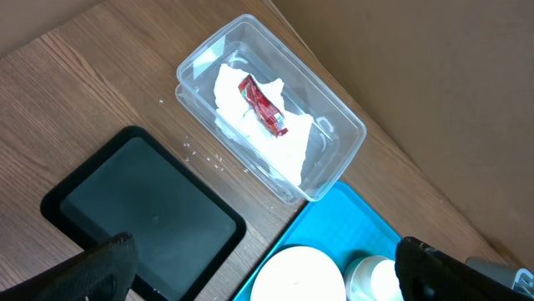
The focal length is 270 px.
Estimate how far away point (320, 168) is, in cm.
57.0
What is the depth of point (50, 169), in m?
0.43
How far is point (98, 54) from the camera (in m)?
0.49
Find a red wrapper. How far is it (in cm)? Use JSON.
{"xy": [269, 114], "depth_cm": 53.0}
